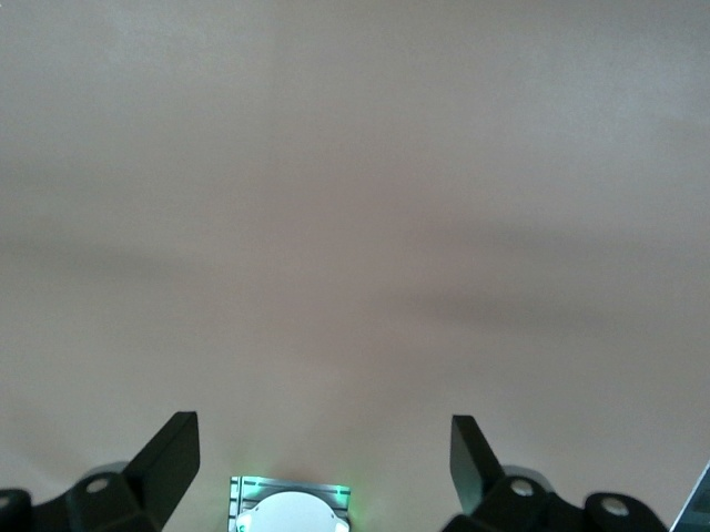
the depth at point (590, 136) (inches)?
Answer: 20.2
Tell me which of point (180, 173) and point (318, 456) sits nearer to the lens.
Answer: point (180, 173)
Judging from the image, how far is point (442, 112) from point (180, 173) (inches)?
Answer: 12.7
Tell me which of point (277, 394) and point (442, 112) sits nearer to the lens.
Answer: point (442, 112)
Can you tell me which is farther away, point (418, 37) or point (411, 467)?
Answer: point (411, 467)
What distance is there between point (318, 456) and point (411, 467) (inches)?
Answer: 5.8
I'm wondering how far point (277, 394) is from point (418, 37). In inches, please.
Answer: 19.9
